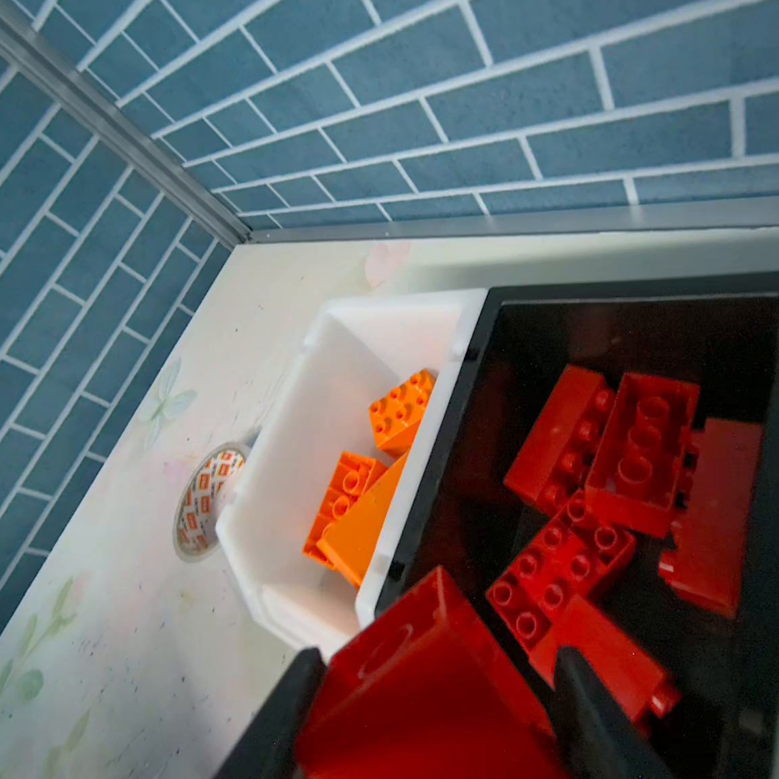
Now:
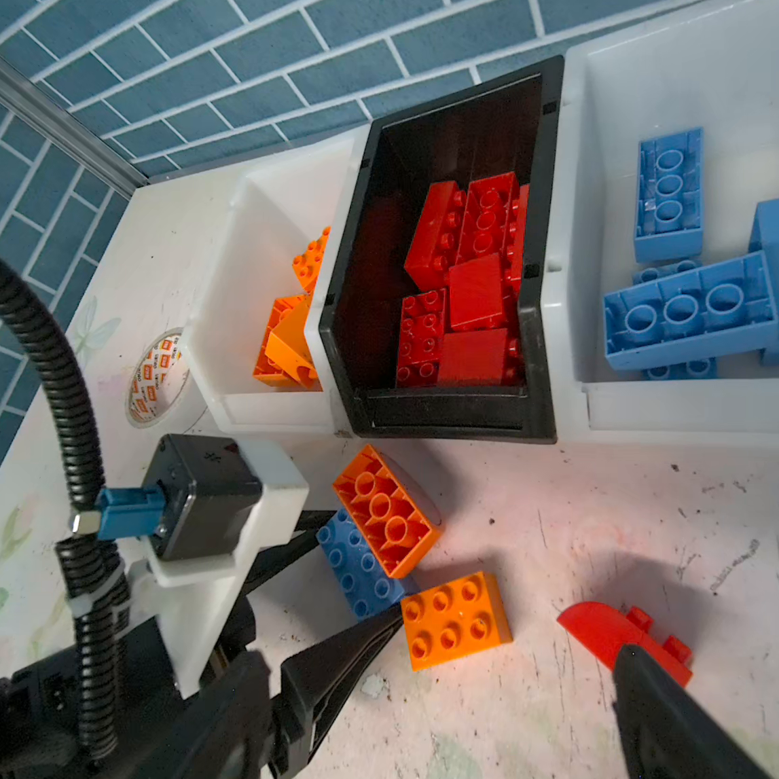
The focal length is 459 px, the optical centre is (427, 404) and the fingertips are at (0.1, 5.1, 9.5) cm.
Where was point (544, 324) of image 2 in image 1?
out of view
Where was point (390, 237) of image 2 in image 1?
[494, 438]
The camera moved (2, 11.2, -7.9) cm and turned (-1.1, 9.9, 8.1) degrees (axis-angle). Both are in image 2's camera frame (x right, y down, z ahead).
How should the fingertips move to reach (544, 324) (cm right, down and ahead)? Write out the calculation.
Same point in image 1: out of view, so can't triangulate
Estimated depth ≈ 19.6 cm
Right of the camera ≈ 5.0 cm
Down from the camera ≈ -3.2 cm
From the fingertips = (right, down, depth) − fingertips = (5.0, -3.2, 19.6) − (0.1, 5.1, 9.5) = (4.9, -8.3, 10.1) cm
If I closed now, would that point be between the fingertips? no
